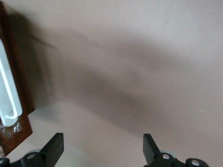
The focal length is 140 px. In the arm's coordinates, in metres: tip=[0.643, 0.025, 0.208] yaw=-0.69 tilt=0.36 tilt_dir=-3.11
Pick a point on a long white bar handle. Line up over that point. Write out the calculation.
Long white bar handle: at (8, 86)
Spot straight below the gripper: (128, 75)
Offset right in the image ≈ -0.222 m
Offset up in the image ≈ 0.005 m, ignoring height (the point only appears below the landing spot because of the viewpoint)
Image right, in the arm's axes = (cos(yaw), sin(yaw)) = (cos(-0.69), sin(-0.69)) = (0.771, -0.637)
Image up, in the arm's axes = (-sin(yaw), cos(yaw)) = (0.637, 0.771)
Move = offset right × image right + offset up × image up = -0.222 × (0.771, -0.637) + 0.005 × (0.637, 0.771) = (-0.168, 0.145) m
Goal = tip + move = (0.643, 0.025) + (-0.168, 0.145) = (0.475, 0.170) m
Distance to move = √((-0.168)² + 0.145²) = 0.222 m
Lined up already (within 0.02 m)? 0.222 ≥ 0.02, so no
